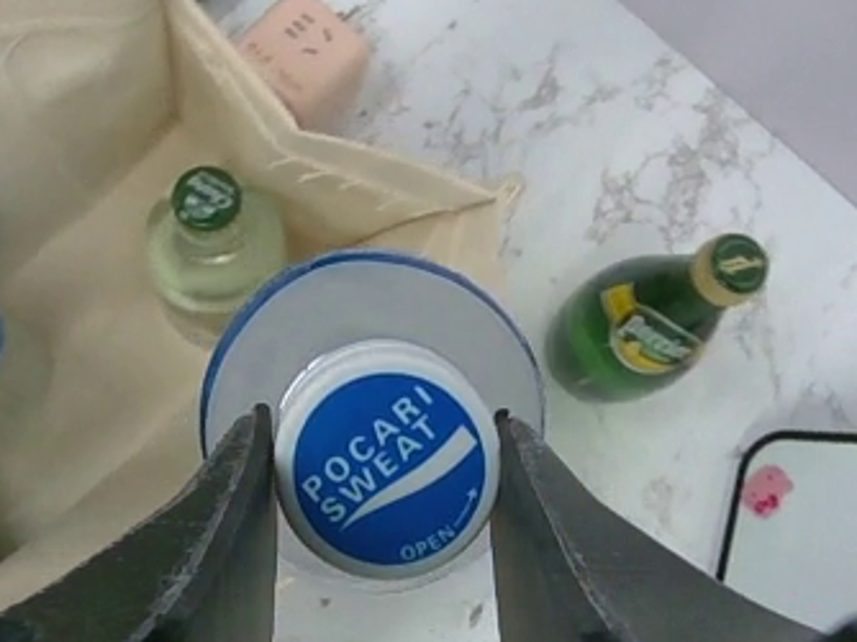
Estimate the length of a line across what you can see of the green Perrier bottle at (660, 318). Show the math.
True size ≈ 5.6 cm
Endpoints: (632, 261), (686, 369)
Apparent size = sqrt((686 - 632)^2 + (369 - 261)^2) = 121 px
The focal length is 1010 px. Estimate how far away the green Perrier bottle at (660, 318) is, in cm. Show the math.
Depth = focal length * true size / apparent size = 1010 * 5.6 / 121 = 46.7 cm
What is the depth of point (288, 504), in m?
0.129
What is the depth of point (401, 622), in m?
0.529
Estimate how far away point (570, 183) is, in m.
0.602
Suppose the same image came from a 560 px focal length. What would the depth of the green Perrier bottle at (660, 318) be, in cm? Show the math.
Depth = focal length * true size / apparent size = 560 * 5.6 / 121 = 25.9 cm
